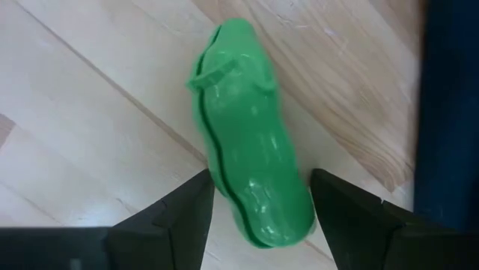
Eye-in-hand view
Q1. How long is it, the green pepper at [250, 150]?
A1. ~8.5 cm.

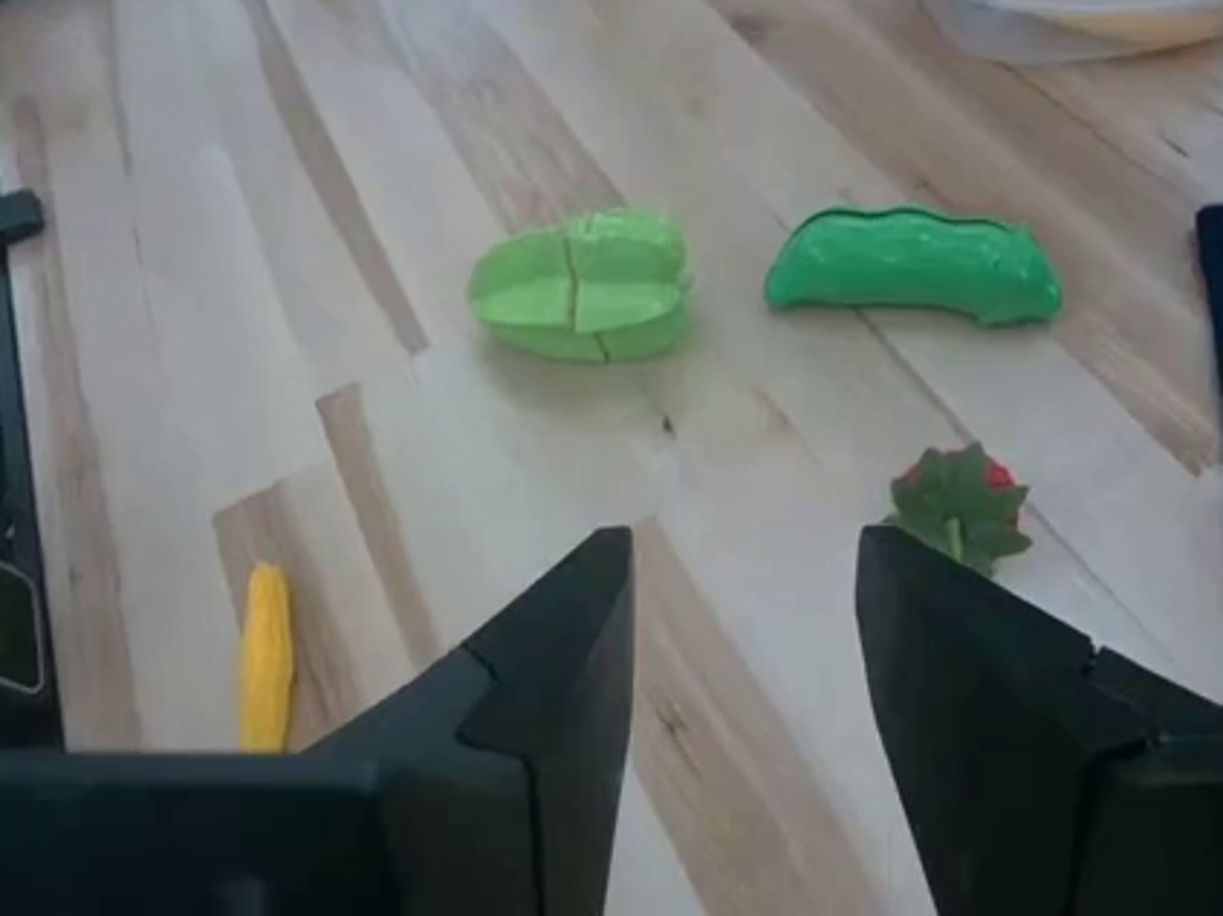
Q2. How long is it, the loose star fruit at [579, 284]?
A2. ~7.2 cm.

